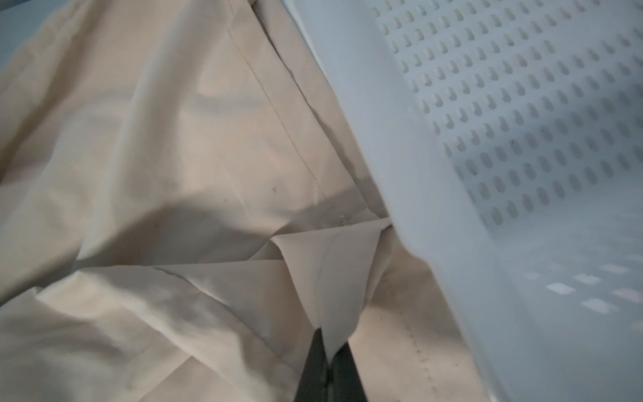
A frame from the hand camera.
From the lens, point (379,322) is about 0.145 metres away.
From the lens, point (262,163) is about 0.161 metres away.
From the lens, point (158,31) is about 0.179 metres away.
